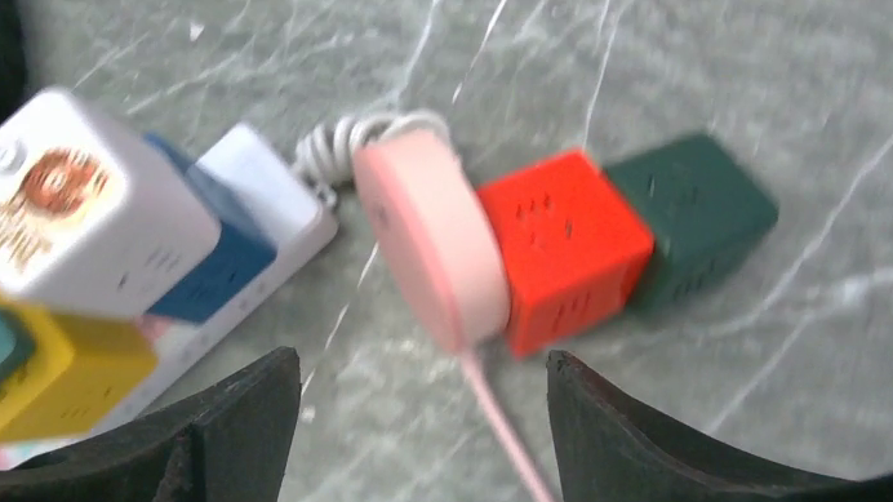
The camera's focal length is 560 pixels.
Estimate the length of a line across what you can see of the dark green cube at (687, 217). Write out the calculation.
Real size ≈ 6.7 cm
Endpoints: (660, 146), (714, 284)
Size in the image = sqrt((714 - 660)^2 + (284 - 146)^2) = 148 px
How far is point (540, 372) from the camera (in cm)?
28.9
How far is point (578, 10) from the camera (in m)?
0.326
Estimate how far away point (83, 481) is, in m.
0.062
